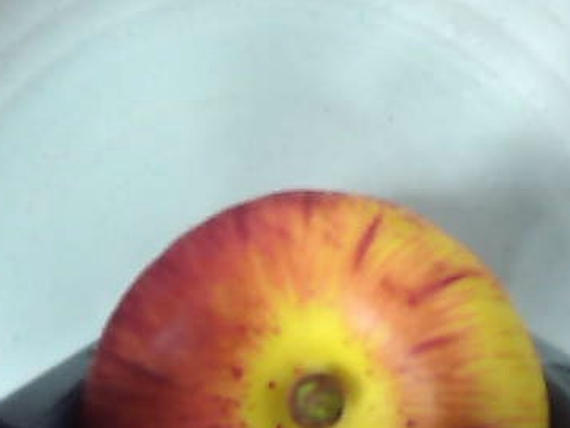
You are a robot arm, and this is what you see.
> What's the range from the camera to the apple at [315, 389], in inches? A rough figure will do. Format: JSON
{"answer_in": 3}
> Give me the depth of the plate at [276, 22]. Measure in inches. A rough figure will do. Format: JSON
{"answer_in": 7}
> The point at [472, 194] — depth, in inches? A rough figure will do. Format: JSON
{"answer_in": 6}
